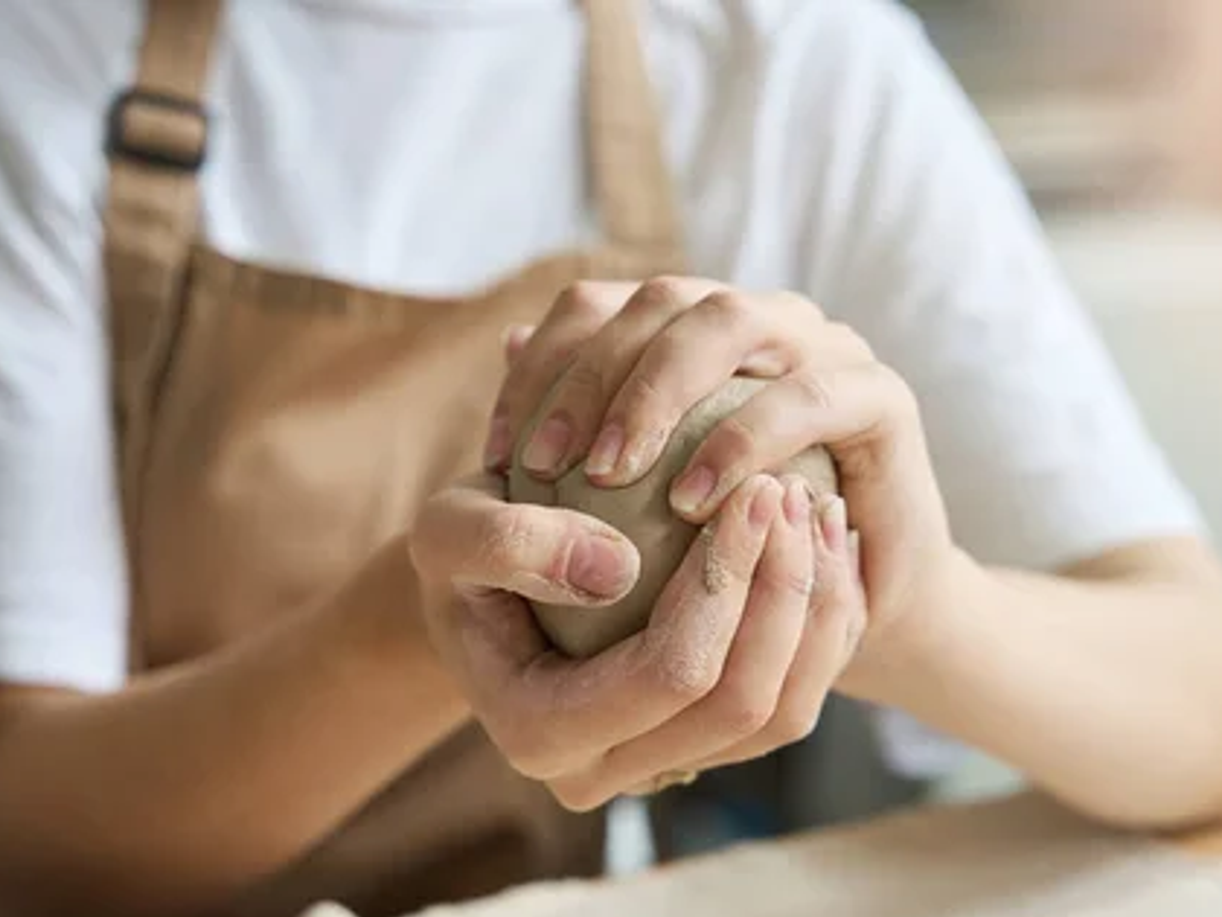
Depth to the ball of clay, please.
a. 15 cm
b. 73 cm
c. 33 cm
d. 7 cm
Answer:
b
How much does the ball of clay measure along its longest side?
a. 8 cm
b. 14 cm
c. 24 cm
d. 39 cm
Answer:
a
